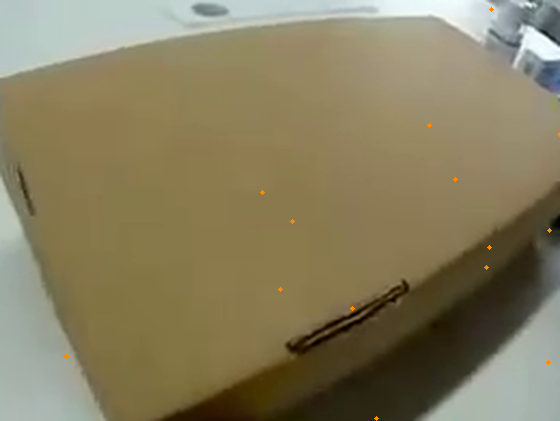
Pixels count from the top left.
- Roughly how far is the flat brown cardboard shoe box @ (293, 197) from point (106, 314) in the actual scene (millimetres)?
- roughly 64 mm
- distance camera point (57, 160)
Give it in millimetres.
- 126 mm, roughly.
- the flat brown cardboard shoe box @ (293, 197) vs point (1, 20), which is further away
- I think point (1, 20).
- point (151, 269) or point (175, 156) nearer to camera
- Point (151, 269) is closest.
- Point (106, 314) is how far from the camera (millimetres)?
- About 96 mm.
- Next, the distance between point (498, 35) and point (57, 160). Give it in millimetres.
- Best guess: 378 mm.
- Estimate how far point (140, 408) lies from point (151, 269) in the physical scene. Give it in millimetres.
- That's roughly 35 mm.
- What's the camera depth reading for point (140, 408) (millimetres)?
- Somewhere near 84 mm.
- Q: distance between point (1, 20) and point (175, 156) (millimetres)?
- Best guess: 428 mm.
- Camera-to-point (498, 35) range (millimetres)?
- Close to 353 mm.
